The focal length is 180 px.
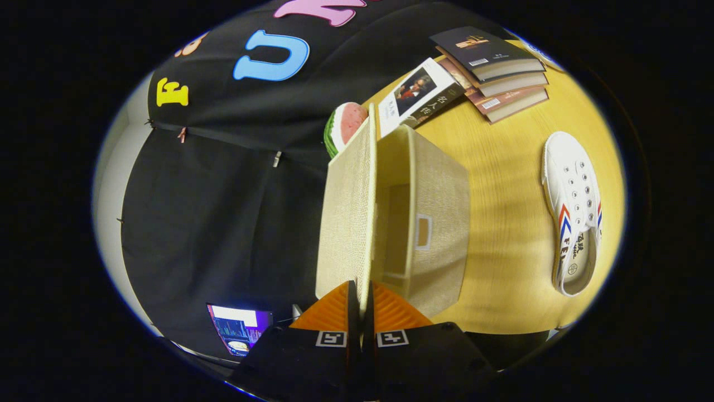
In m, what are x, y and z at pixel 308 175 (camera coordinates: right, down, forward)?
(-0.360, -0.256, 1.172)

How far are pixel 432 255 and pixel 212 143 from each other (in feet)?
4.519

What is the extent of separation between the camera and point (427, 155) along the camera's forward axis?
201mm

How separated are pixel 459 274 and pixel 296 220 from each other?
101.7cm

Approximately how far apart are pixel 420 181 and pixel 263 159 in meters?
1.146

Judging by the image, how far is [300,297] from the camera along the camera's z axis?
998mm

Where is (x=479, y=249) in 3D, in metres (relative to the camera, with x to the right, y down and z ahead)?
(0.196, 0.078, 0.253)

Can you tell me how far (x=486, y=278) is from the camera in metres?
0.227

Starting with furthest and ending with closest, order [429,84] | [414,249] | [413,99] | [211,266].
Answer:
[211,266]
[413,99]
[429,84]
[414,249]

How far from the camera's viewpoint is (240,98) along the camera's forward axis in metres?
0.621

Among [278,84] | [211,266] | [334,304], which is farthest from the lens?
[211,266]

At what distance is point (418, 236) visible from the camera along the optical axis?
0.573 feet

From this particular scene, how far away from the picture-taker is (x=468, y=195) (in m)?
0.278

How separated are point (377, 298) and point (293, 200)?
1.095 m

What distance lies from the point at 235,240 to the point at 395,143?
42.05 inches

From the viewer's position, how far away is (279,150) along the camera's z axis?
3.567 feet

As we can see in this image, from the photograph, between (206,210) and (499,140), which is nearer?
(499,140)

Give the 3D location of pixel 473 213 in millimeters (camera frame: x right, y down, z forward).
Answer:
(193, 10, 276)

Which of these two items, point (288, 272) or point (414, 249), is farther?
point (288, 272)

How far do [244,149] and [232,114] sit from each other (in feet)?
1.010

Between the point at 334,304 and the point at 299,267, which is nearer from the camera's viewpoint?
the point at 334,304

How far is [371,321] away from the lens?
0.085 meters

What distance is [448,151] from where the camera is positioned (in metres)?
0.337
